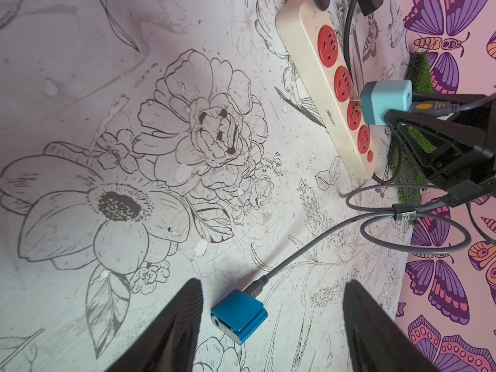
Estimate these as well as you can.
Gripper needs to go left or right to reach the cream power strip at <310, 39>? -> Right.
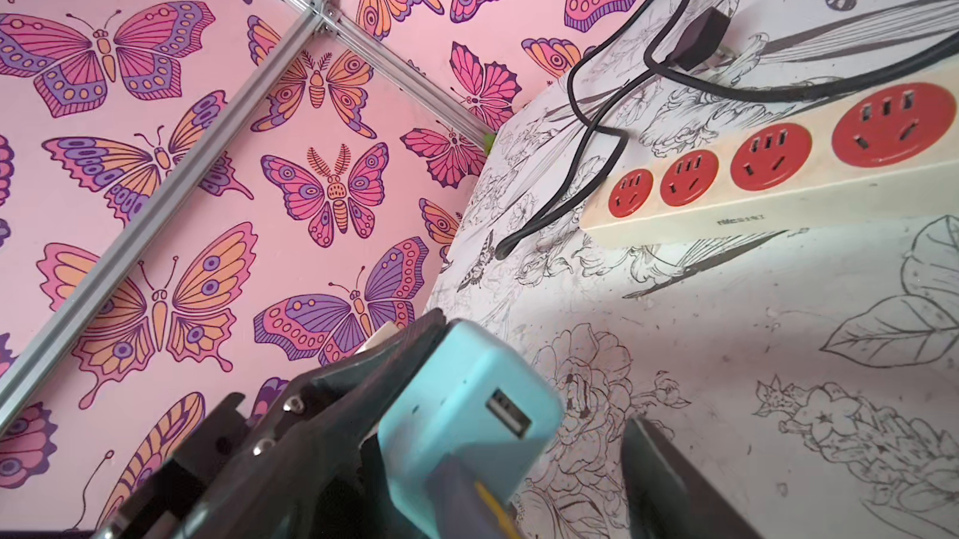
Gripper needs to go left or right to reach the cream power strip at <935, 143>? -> Right.
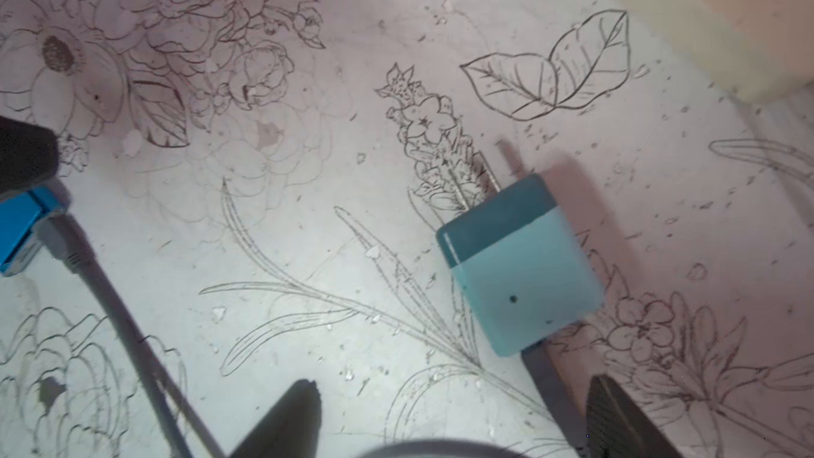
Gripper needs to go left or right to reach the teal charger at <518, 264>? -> Right.
